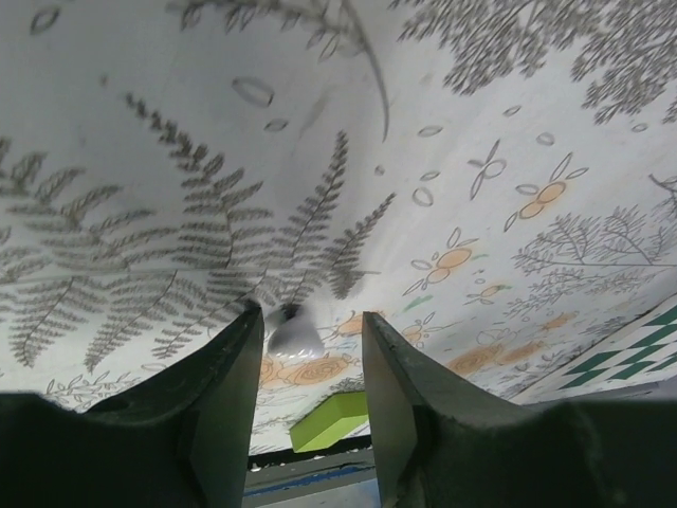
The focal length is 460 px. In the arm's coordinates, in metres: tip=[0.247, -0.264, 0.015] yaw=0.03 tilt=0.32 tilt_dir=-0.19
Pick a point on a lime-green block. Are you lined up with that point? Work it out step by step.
Lime-green block: at (337, 417)
Where the gripper would land: (304, 302)
Offset right in the image: about 0.013 m
Offset up in the image: about -0.103 m
Image right, in the arm's axes = (cos(yaw), sin(yaw)) = (cos(0.03), sin(0.03)) = (1.000, 0.030)
Image up, in the arm's axes = (-sin(yaw), cos(yaw)) = (-0.030, 1.000)
Move = offset right * image right + offset up * image up = 0.013 * (1.000, 0.030) + (-0.103) * (-0.030, 1.000) = (0.016, -0.103) m
Target = tip + move = (0.247, -0.264) + (0.016, -0.103) = (0.263, -0.367) m
Length of the move = sqrt(0.016^2 + (-0.103)^2) = 0.104 m
Lined up (within 0.02 m)? 0.104 >= 0.02, so no
